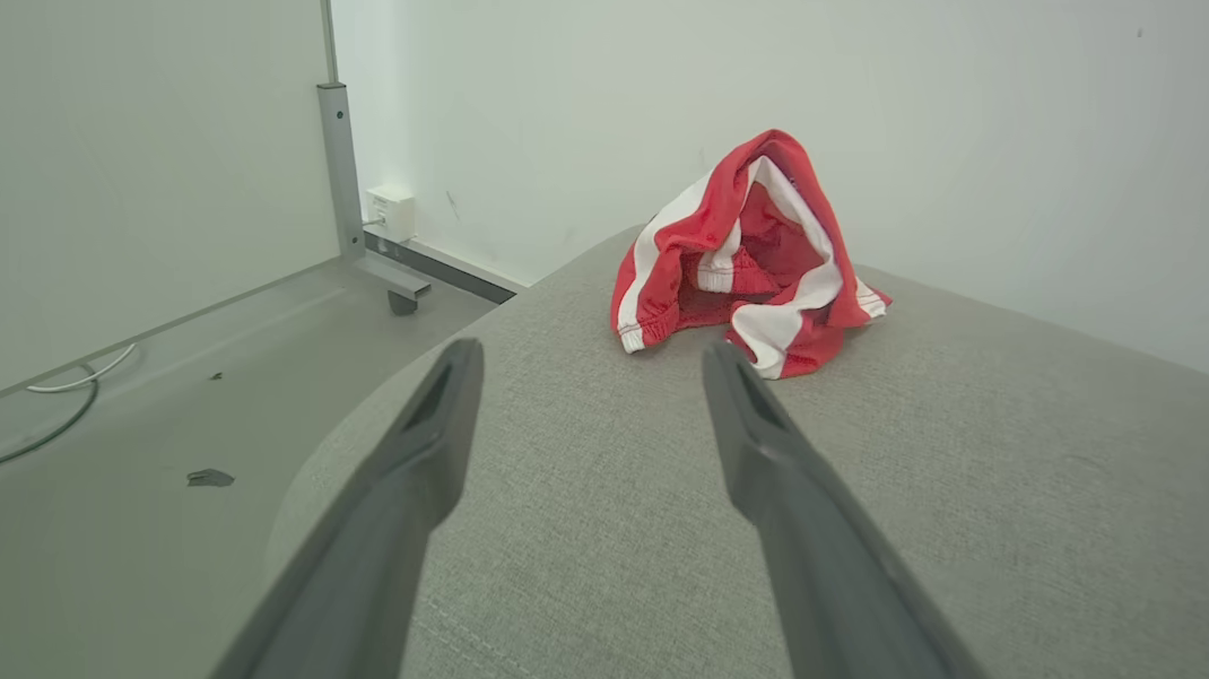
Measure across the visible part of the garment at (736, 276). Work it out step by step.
True size ~ 13.8 cm
Edge pixels: (674, 200), (814, 370)
Size in the image = sqrt((814 - 674)**2 + (370 - 200)**2) = 220 px
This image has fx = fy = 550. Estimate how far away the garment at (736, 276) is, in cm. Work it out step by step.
Depth = focal length * true size / size in the image = 550 * 13.8 / 220 = 34.5 cm
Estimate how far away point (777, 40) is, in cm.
64.8
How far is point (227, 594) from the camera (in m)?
0.514
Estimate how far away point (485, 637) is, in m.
0.217
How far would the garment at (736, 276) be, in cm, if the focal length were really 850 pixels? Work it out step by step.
Depth = focal length * true size / size in the image = 850 * 13.8 / 220 = 53.3 cm
